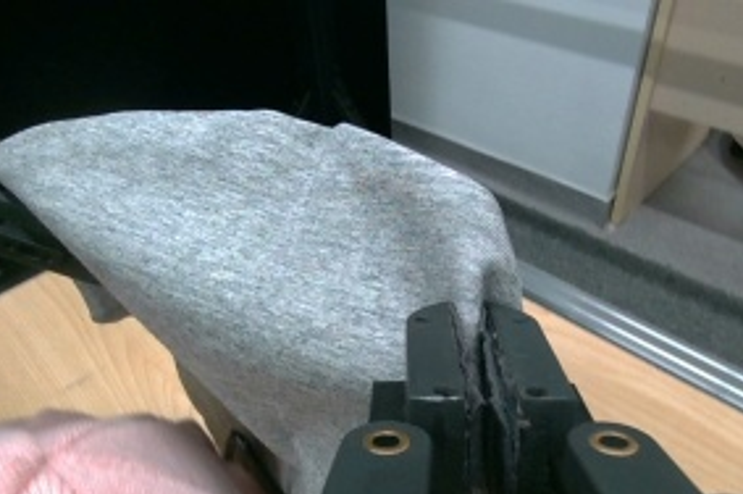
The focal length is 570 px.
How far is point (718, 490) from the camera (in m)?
0.338
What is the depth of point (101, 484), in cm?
14.2
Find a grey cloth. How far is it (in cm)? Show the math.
Location: (266, 229)
Edge pixels: (150, 328), (362, 131)
Apparent span = √((362 − 150)² + (328 − 131)²) = 289 px
Real span ≈ 7.2 cm
Distance from the camera = focal length × real span / apparent span = 570 × 7.2 / 289 = 14.2 cm
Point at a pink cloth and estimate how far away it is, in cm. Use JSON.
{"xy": [59, 487], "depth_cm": 13.6}
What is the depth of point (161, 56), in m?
1.293
